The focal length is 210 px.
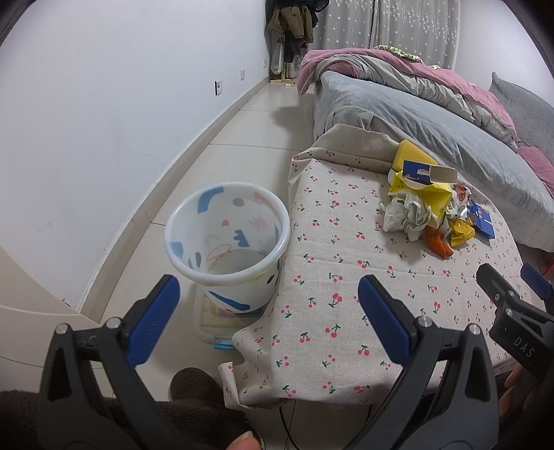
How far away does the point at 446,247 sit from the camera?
243 mm

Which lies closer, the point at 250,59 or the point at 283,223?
the point at 283,223

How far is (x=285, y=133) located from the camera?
3.903ft

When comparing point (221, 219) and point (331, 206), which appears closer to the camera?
point (331, 206)

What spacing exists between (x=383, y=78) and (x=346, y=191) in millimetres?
934

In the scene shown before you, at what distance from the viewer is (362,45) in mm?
1850

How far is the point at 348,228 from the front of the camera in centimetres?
28.7

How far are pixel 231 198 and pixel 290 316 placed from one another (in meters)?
0.239

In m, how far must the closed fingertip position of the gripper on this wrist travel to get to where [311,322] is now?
0.110

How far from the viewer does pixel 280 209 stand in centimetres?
31.7

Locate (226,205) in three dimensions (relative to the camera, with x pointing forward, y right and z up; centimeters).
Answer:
(38.8, -7.7, 2.3)

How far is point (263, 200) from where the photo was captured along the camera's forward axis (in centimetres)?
35.2

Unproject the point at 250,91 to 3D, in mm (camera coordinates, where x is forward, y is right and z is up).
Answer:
(1661, -162, 1128)

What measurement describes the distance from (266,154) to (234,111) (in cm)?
64.0

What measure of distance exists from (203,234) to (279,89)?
7.134ft

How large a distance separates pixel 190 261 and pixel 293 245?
20.1 centimetres

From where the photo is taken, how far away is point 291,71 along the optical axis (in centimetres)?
228.3

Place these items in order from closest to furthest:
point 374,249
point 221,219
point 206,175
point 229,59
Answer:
point 374,249 < point 221,219 < point 206,175 < point 229,59

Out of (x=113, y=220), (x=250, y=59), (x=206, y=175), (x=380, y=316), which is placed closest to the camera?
(x=380, y=316)

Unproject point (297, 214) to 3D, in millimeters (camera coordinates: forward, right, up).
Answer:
(306, 43, 4)

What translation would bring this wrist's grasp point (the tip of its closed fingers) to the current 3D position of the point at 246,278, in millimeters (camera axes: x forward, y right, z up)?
(114, -26, -38)

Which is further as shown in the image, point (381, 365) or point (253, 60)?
point (253, 60)

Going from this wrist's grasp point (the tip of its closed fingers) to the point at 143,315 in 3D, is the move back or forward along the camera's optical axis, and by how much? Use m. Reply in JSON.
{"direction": "back", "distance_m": 0.063}

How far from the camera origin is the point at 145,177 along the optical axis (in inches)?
25.45

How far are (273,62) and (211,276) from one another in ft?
9.292

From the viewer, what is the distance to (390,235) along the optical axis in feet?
0.917

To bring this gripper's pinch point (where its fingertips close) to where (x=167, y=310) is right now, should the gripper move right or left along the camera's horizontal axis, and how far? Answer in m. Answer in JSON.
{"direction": "left", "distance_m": 0.047}
